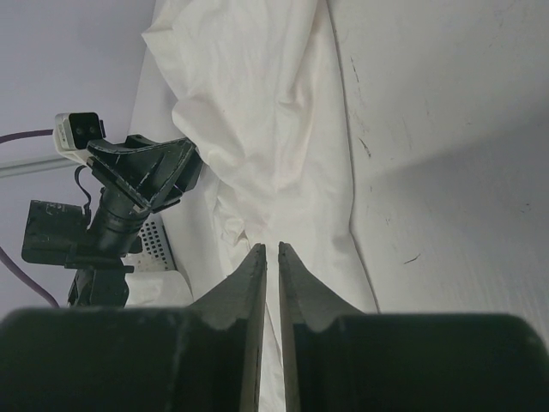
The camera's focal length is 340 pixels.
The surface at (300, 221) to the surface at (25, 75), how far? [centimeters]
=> About 50.7 cm.
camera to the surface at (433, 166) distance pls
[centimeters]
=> About 16.2 cm.
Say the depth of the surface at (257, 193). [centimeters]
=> About 29.5 cm.
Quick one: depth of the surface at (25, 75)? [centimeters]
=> About 49.6 cm.
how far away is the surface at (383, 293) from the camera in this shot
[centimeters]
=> About 21.4 cm.
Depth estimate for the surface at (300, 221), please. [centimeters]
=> About 25.7 cm.
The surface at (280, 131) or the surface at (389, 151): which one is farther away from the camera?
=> The surface at (280, 131).
